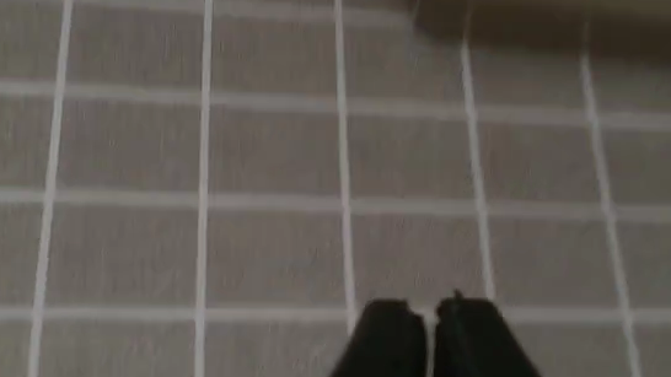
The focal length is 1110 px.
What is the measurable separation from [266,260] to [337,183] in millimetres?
37

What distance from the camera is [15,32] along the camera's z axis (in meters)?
0.382

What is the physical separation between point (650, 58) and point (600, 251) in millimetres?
84

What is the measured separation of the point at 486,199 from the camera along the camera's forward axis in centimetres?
39.0

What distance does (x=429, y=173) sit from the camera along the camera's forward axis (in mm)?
390

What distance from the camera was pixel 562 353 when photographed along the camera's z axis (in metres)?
0.373

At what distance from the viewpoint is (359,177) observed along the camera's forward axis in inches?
15.13

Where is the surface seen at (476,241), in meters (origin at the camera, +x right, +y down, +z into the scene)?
(0.049, 0.018, 0.383)

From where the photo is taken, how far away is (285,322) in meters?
0.359

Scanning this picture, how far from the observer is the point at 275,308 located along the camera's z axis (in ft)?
1.183

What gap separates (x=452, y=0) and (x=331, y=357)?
0.394 feet

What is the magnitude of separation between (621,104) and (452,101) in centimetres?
6.7

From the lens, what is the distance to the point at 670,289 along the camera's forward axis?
0.389 metres

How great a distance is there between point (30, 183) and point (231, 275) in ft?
0.231

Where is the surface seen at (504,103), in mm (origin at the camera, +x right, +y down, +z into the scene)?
(63, -31, 407)

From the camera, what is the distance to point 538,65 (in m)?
0.416

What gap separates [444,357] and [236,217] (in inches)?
10.60

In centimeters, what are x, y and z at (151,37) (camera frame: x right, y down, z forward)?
(-6.4, -5.3, 39.1)

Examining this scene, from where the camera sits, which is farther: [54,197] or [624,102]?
[624,102]
